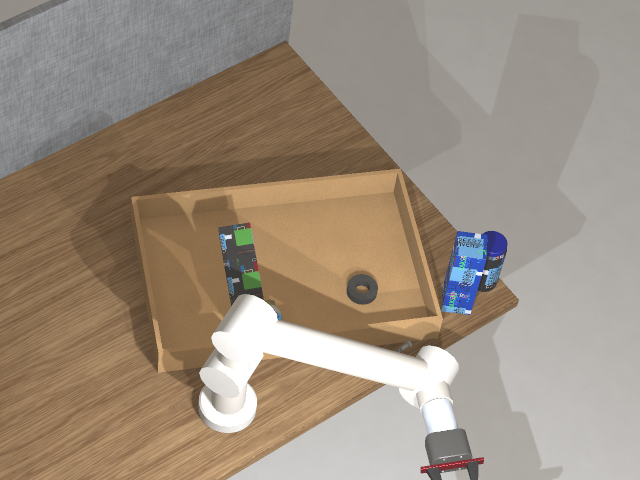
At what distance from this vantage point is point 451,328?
3.871 meters

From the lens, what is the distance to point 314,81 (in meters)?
4.235

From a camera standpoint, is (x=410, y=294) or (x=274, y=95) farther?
(x=274, y=95)

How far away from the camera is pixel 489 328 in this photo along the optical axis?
4.622 m

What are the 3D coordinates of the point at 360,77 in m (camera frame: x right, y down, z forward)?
(0.113, -0.455, 5.069)

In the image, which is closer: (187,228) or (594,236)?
(187,228)

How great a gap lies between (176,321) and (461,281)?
0.605 m

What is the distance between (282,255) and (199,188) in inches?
9.99

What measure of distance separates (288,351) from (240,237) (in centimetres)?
40.2

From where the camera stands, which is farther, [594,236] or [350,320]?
[594,236]

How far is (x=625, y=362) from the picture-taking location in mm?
4600

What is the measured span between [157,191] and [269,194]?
25.1 cm

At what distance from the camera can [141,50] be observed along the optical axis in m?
3.968

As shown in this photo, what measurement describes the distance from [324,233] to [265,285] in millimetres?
193

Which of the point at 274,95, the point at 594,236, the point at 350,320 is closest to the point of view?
the point at 350,320

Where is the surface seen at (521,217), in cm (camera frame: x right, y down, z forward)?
(53.8, -6.0, 483.7)

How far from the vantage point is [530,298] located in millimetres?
4687

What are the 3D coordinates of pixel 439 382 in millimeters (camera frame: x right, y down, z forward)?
(240, 287, 3641)

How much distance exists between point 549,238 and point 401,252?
0.939 meters

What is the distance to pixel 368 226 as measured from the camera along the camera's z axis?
4.003m

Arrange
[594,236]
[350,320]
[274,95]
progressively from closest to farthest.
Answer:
[350,320]
[274,95]
[594,236]

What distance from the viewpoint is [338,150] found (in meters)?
4.123

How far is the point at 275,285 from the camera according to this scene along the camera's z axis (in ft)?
12.763
